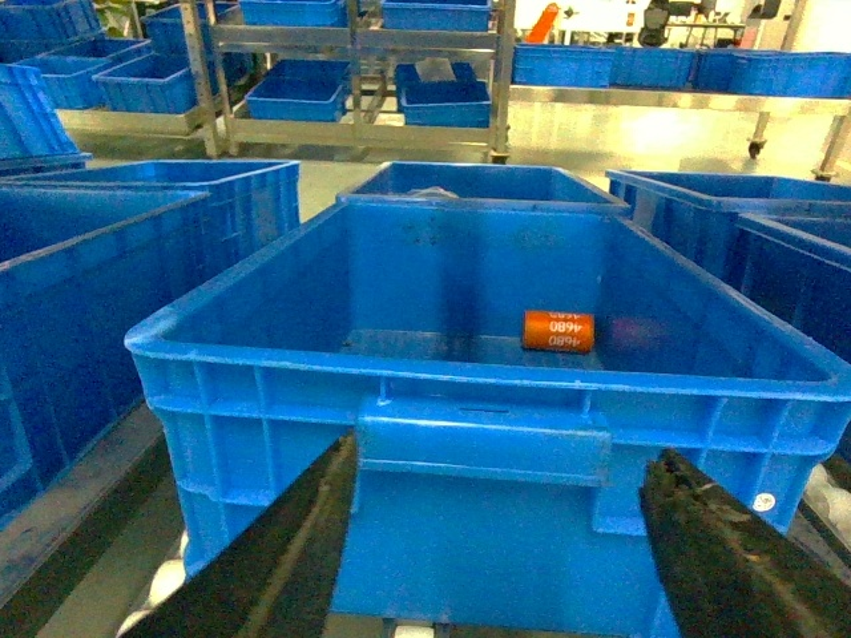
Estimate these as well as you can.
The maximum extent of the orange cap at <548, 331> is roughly 8 cm.
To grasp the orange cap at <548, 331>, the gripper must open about 4 cm.
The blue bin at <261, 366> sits 22 cm from the camera.
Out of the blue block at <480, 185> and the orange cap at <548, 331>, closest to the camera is the orange cap.
